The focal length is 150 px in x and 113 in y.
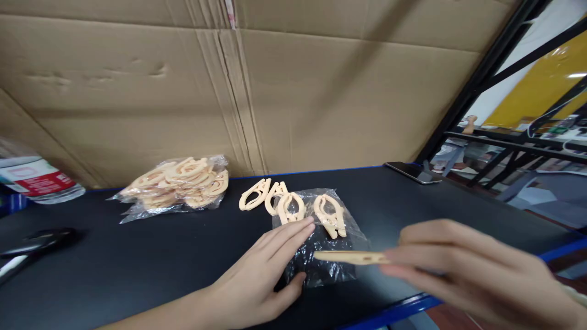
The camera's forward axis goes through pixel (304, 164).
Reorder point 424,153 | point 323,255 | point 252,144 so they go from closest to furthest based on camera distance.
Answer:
point 323,255
point 252,144
point 424,153

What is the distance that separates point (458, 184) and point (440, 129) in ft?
0.818

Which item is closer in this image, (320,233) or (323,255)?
(323,255)

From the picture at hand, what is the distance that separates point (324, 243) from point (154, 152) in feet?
1.603

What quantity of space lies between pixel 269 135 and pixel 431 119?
0.530 metres

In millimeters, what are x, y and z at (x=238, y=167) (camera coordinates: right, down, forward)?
(-201, 13, 447)

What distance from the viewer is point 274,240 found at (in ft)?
0.626

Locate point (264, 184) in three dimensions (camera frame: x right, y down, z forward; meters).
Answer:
(-0.108, 0.071, 0.400)

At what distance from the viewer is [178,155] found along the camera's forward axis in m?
0.387

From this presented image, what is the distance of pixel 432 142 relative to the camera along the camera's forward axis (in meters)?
0.538

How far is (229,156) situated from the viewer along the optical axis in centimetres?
42.1

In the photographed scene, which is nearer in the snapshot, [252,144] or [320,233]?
[320,233]

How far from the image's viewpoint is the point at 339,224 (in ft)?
0.903

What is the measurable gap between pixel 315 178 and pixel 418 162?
1.439ft

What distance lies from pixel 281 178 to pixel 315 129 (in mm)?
337

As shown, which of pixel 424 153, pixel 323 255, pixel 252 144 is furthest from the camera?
pixel 424 153

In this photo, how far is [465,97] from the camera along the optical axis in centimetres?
42.5

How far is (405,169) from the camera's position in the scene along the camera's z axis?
0.587 meters

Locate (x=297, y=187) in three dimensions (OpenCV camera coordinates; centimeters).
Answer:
(-3.0, 13.9, 67.1)

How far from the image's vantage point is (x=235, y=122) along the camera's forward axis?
14.51 inches

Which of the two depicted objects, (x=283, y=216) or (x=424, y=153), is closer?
(x=283, y=216)

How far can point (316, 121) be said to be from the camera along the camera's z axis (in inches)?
15.72

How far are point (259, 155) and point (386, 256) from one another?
391 millimetres
